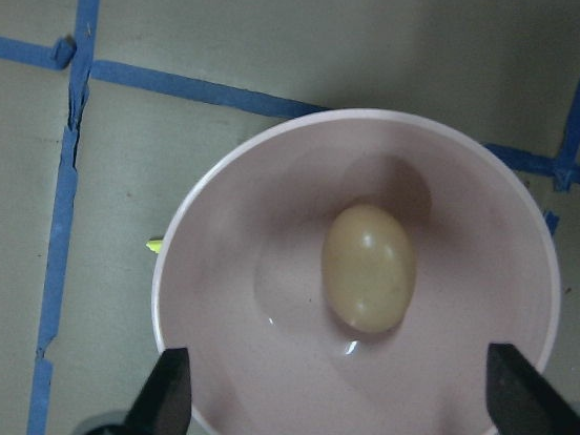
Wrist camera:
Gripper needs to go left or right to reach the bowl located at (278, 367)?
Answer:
left
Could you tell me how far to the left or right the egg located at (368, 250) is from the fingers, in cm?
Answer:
1.9 cm to the right
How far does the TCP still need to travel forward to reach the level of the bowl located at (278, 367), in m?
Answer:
roughly 0.070 m
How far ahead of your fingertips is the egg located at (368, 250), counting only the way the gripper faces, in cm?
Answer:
roughly 5.4 cm
